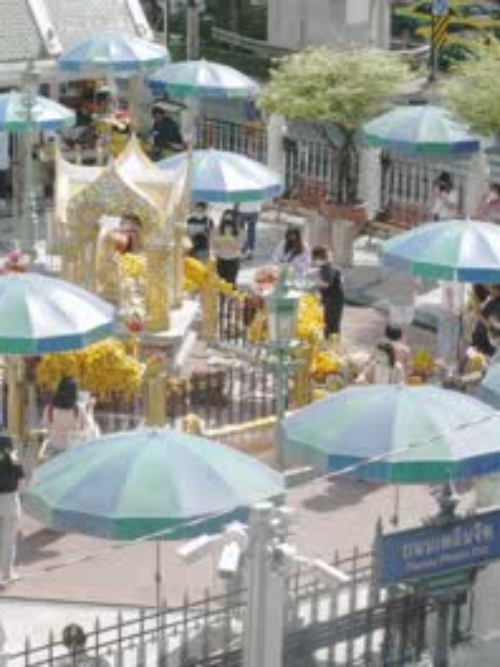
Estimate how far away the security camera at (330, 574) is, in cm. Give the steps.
Edges: (308, 559), (347, 584)
Real size ~ 30.5 cm
Size in pixels = sqrt((347 - 308)**2 + (584 - 559)**2) = 46 px
Focal length ~ 1910 px
Depth = focal length * real size / size in pixels = 1910 * 30.5 / 46 = 1266.4 cm
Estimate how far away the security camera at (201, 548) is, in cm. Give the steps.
Edges: (179, 558), (219, 535)
Real size ~ 30.4 cm
Size in pixels = sqrt((219 - 179)**2 + (558 - 535)**2) = 46 px
Depth = focal length * real size / size in pixels = 1910 * 30.4 / 46 = 1262.3 cm
